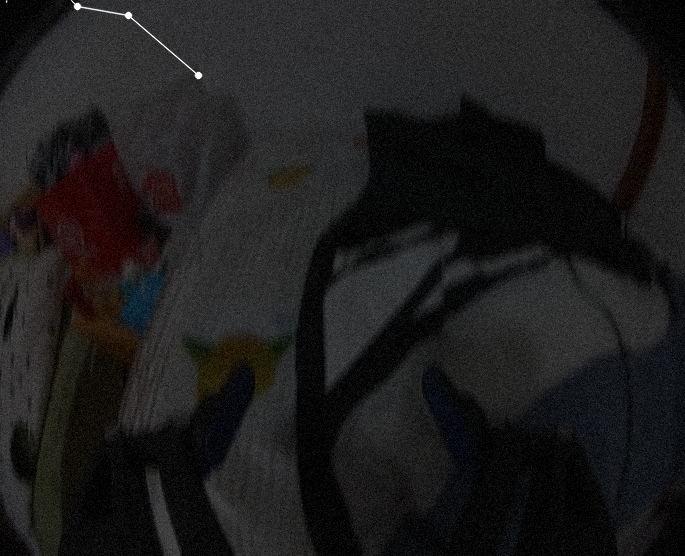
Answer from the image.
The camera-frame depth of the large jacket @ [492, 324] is 17.4 cm.
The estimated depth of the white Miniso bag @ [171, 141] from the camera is 32.8 cm.
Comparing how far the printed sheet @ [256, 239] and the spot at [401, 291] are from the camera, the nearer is the spot at [401, 291].
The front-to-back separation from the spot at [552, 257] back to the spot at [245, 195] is 7.4 cm.
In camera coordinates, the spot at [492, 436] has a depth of 6.2 cm.
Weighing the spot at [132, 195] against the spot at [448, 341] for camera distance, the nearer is the spot at [448, 341].
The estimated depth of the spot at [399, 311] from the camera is 16.3 cm.
